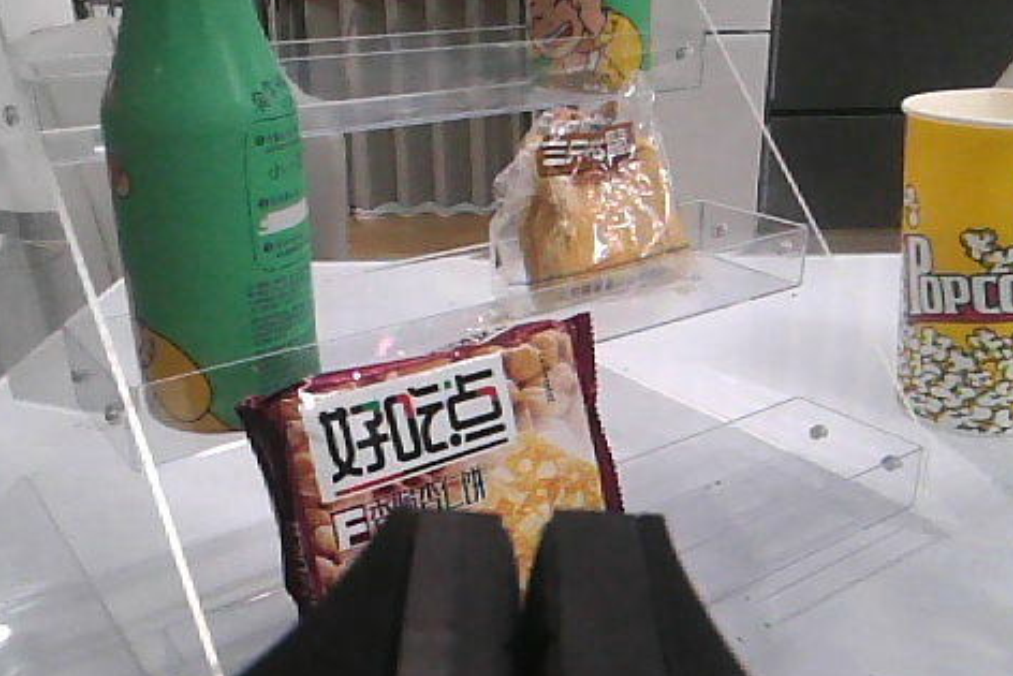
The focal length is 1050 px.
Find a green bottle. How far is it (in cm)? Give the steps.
Location: (211, 159)
Edge pixels: (109, 163), (303, 141)
Size in pixels = √((303 - 109)² + (163 - 141)²) = 195 px
Actual size ≈ 6.4 cm
Depth = focal length × actual size / size in pixels = 1050 × 6.4 / 195 = 34.5 cm
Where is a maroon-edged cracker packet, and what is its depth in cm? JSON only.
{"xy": [443, 449], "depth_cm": 37.1}
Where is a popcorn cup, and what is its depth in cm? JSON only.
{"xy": [999, 258], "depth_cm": 54.9}
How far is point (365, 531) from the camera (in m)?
0.354
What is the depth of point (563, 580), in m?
0.097
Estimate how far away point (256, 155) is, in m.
0.354
